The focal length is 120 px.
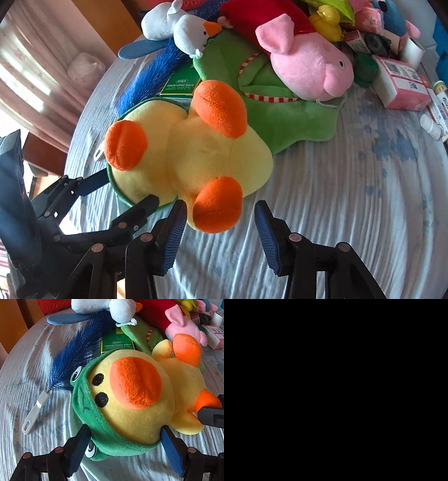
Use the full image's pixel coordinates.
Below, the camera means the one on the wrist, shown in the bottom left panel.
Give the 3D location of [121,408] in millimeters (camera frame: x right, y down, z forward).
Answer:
(8, 15, 94)

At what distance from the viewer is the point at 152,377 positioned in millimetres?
93

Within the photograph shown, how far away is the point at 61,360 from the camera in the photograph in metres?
0.193

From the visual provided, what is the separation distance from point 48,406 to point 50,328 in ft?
1.068

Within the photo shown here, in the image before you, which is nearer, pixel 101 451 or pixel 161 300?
pixel 101 451

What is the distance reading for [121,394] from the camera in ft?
0.295

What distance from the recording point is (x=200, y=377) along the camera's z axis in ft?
0.378

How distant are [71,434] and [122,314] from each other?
199 mm

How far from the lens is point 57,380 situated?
0.189 metres

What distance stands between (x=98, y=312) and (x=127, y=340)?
0.293 feet

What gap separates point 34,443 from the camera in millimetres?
154

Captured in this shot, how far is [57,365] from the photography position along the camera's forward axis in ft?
0.635

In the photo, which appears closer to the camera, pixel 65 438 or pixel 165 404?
pixel 165 404

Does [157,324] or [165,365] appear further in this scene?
[157,324]

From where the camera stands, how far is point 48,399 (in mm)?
191

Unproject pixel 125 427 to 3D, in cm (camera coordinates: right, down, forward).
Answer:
(1.0, 3.1, 9.4)

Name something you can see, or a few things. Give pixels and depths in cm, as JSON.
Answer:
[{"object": "white goose plush", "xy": [105, 302], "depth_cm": 16.9}, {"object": "blue feather duster", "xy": [78, 351], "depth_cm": 19.2}, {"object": "yellow duck plush", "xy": [134, 399], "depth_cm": 8.8}]

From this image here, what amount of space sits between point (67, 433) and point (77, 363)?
113mm
